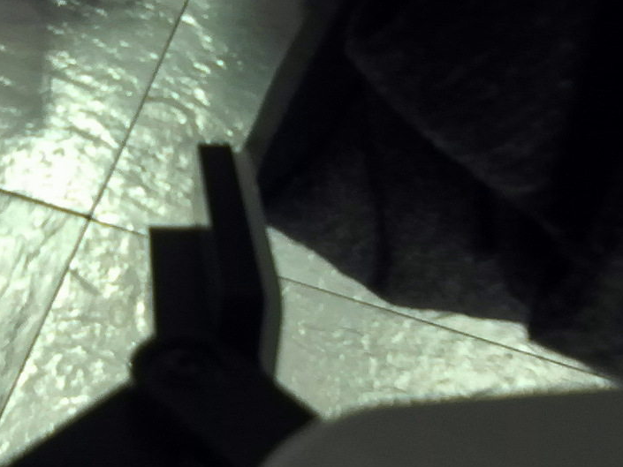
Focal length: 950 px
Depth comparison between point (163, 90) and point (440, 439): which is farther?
point (163, 90)
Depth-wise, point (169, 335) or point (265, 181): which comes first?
point (169, 335)
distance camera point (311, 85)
about 7.6 inches
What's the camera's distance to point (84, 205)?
about 7.0 inches
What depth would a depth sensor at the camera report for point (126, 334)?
about 7.7 inches
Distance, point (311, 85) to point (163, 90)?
about 1.2 inches
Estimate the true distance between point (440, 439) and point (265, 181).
about 4.8 inches
